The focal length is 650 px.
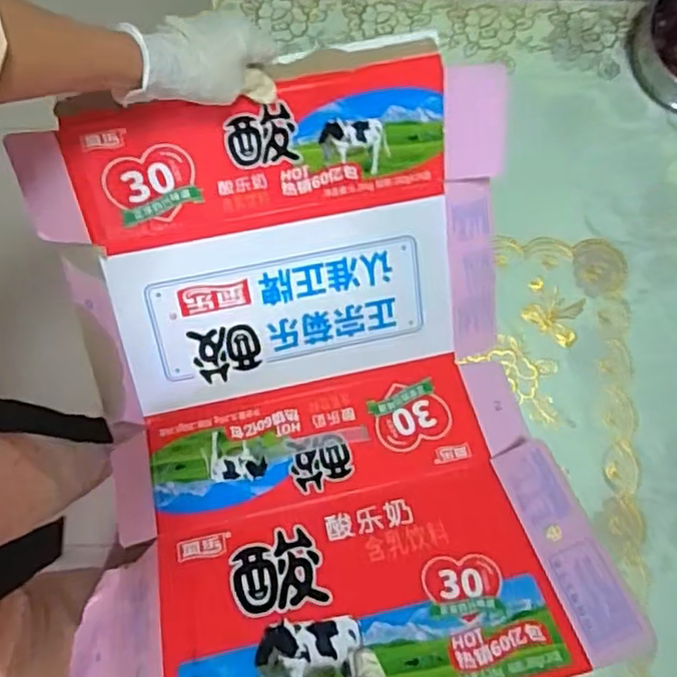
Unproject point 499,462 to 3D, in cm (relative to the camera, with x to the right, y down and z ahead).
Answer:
(16.0, 12.3, 66.8)

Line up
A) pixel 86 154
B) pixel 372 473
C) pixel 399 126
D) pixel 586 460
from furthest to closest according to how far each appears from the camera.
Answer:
1. pixel 586 460
2. pixel 372 473
3. pixel 399 126
4. pixel 86 154

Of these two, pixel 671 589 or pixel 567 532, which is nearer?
pixel 567 532

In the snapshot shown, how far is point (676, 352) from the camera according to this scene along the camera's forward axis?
0.771m

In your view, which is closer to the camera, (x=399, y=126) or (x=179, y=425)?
(x=399, y=126)

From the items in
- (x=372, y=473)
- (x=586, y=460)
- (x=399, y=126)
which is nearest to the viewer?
(x=399, y=126)

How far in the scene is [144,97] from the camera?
464 millimetres

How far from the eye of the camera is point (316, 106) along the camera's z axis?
1.854ft

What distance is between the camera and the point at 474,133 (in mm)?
616

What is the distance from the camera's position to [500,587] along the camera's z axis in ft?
1.939

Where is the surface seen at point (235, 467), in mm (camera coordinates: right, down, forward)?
(-106, 130, 665)

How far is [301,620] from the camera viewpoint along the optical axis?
0.581 metres

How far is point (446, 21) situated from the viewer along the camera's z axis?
816 mm

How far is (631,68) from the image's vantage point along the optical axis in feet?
2.709

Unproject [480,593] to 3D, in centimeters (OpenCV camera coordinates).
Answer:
(12.3, 22.2, 58.8)

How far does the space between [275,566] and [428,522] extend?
5.90 inches

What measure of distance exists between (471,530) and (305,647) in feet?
0.607

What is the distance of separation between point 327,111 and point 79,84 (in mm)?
231

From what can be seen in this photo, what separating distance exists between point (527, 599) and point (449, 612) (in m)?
0.069

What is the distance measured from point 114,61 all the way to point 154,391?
1.148ft

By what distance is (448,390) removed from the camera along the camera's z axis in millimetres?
710

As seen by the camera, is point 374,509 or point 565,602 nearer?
point 565,602

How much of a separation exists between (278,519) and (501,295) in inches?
14.23
